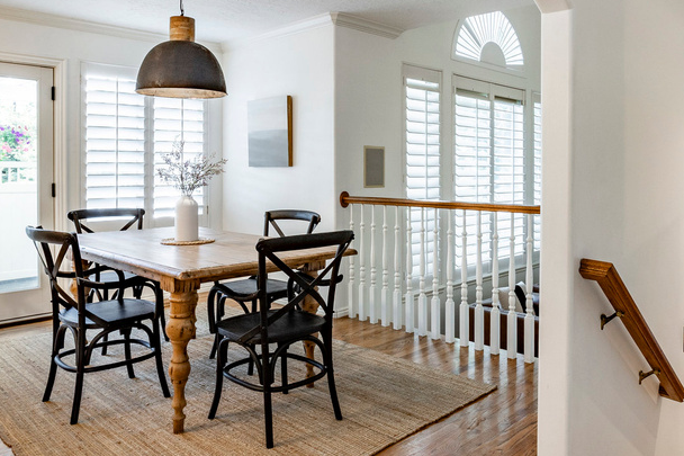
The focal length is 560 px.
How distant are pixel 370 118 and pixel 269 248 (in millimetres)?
2500

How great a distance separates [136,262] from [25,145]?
260 cm

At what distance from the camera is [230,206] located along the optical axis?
5636 millimetres

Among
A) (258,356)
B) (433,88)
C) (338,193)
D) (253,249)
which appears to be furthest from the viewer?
(433,88)

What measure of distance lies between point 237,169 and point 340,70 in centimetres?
162

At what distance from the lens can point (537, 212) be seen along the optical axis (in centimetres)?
314

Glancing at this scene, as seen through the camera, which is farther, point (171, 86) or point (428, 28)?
point (428, 28)

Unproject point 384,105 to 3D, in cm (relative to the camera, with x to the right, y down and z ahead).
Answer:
(37, -106, 475)

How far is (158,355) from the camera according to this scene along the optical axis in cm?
311

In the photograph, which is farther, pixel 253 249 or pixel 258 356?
pixel 253 249

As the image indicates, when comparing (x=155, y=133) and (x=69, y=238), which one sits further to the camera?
(x=155, y=133)

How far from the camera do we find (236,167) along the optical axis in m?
5.50

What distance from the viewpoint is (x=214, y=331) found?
2.86 meters

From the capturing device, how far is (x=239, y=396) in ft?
10.2

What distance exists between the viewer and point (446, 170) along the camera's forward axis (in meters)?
5.44

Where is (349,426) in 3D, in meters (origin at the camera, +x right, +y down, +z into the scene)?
(0.04, 0.92, 2.71)

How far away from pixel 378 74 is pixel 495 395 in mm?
2796

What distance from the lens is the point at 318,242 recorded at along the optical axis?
2560mm

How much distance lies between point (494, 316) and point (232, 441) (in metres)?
1.83

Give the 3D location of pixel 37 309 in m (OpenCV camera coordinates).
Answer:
(-2.45, 0.64, 4.89)

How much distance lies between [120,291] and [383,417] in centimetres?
163

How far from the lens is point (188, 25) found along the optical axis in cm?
291

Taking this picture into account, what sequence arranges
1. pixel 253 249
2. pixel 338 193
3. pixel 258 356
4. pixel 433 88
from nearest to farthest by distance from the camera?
pixel 258 356
pixel 253 249
pixel 338 193
pixel 433 88
